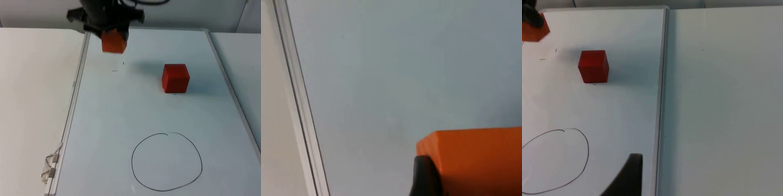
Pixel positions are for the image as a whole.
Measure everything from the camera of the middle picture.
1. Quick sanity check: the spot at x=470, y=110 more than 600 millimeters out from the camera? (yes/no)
no
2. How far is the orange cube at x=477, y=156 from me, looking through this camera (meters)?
I'd say 0.108 meters.
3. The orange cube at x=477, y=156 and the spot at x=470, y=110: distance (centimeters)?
Roughly 14.9 centimeters in a straight line.
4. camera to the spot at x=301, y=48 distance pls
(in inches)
Its depth is about 9.1 inches.
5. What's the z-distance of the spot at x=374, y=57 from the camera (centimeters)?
Estimated at 24.0 centimeters.
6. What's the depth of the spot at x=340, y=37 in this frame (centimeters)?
It's roughly 23.7 centimeters from the lens.
